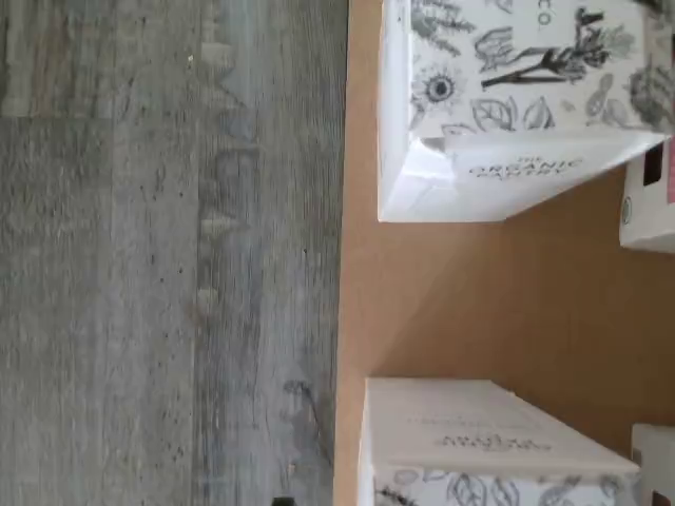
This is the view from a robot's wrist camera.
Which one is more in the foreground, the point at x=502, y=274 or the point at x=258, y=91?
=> The point at x=502, y=274
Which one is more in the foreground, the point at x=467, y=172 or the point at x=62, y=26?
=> The point at x=467, y=172
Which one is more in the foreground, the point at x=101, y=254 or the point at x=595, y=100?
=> The point at x=595, y=100
